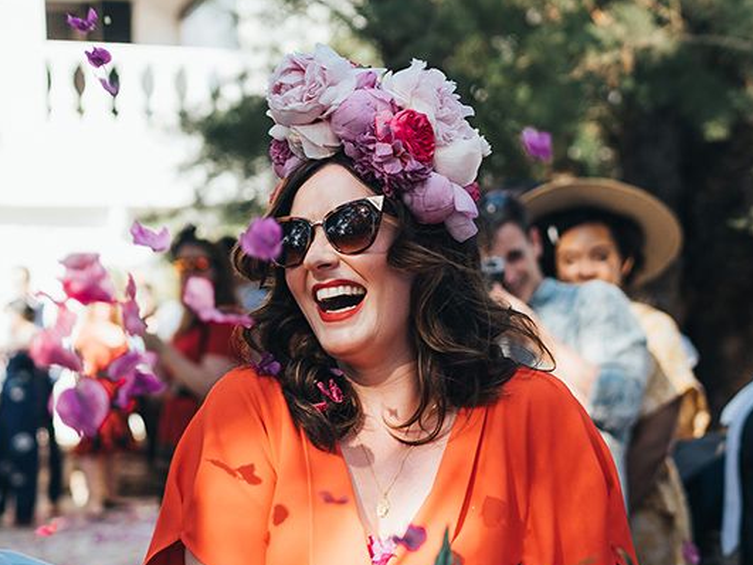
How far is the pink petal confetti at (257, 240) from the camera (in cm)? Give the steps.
Edges: (264, 217), (265, 262)
True size ≈ 6.4 cm
Apparent size = √((265 − 264)² + (262 − 217)²) = 45 px
Focal length ≈ 1420 px
Distance from the camera = focal length × true size / apparent size = 1420 × 6.4 / 45 = 202.0 cm
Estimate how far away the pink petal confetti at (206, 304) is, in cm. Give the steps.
Edges: (190, 276), (247, 327)
True size ≈ 11.2 cm
Apparent size = √((247 − 190)² + (327 − 276)²) = 76 px
Distance from the camera = focal length × true size / apparent size = 1420 × 11.2 / 76 = 209.3 cm
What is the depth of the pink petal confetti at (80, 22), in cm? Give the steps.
Edges: (66, 21), (98, 21)
True size ≈ 5.4 cm
Apparent size = 98 − 66 = 32 px
Distance from the camera = focal length × true size / apparent size = 1420 × 5.4 / 32 = 239.6 cm
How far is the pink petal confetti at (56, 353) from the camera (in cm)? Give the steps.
Edges: (31, 356), (79, 356)
True size ≈ 6.2 cm
Apparent size = 79 − 31 = 48 px
Distance from the camera = focal length × true size / apparent size = 1420 × 6.2 / 48 = 183.4 cm
